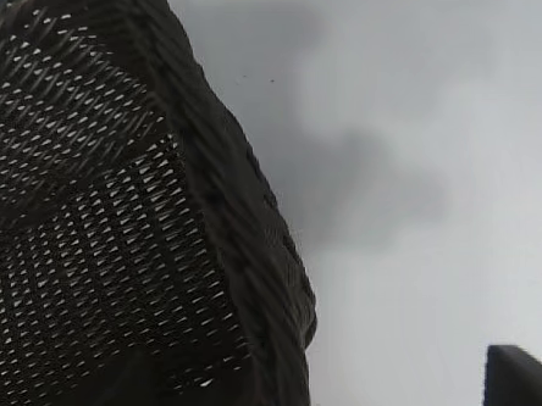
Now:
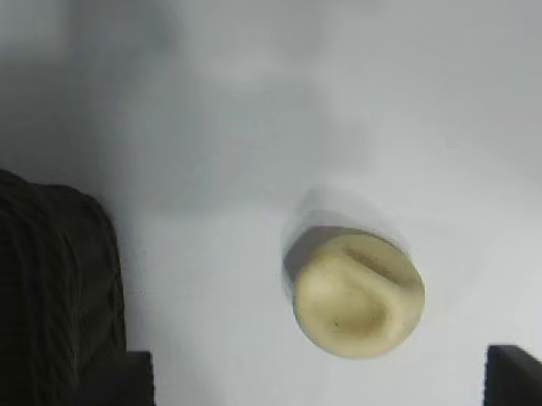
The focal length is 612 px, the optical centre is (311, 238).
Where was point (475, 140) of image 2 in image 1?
out of view
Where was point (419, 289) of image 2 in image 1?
out of view
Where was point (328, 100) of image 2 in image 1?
out of view
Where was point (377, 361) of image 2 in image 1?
out of view
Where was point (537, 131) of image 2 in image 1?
out of view
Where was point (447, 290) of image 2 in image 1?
out of view
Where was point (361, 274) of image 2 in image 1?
out of view
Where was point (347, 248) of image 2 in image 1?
out of view
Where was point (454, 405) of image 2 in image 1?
out of view
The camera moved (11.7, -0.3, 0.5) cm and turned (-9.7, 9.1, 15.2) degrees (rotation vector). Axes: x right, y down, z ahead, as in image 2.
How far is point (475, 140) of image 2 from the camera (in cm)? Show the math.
In image 1: out of view, so can't triangulate
Depth by eye ≈ 28.4 cm
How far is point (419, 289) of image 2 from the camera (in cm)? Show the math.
In image 1: out of view, so can't triangulate
Depth by eye ≈ 27.7 cm
